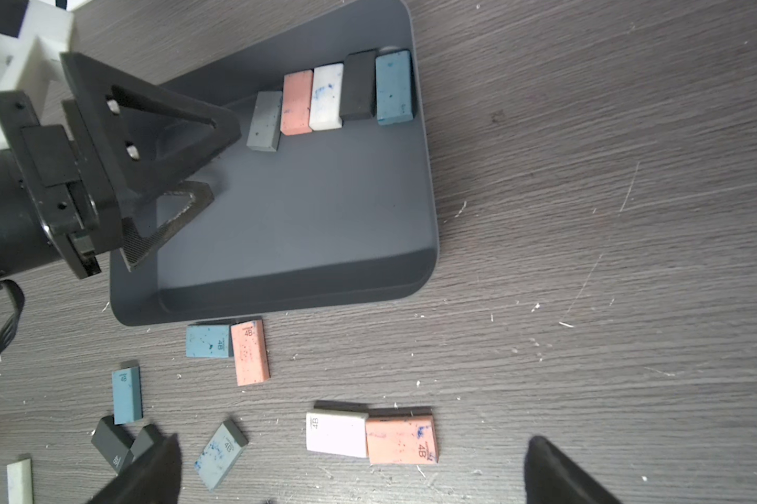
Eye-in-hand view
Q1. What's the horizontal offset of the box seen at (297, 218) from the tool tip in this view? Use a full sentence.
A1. The left-right offset of the box seen at (297, 218) with respect to the end effector is 5.4 cm left.

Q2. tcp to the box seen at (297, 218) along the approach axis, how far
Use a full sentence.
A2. Moving straight along its axis, the tool tip reaches the level of the box seen at (297, 218) after 19.9 cm.

